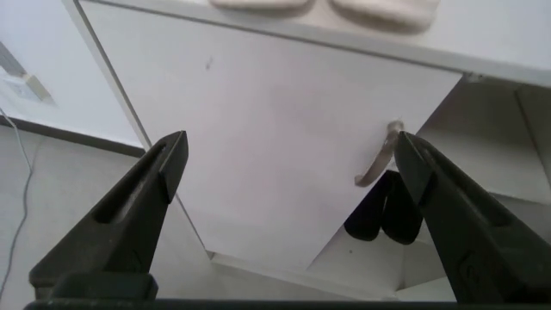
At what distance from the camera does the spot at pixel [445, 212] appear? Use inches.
Depth: 3.6 inches.
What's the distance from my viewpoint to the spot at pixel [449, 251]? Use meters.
The spot at pixel [449, 251] sits about 0.088 meters away.
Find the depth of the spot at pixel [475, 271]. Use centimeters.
Estimated at 7.5 centimeters.
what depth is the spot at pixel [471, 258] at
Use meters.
Its depth is about 0.077 meters.
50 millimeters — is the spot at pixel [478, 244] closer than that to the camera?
No.
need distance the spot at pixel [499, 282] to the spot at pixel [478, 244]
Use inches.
It comes to 0.4 inches.
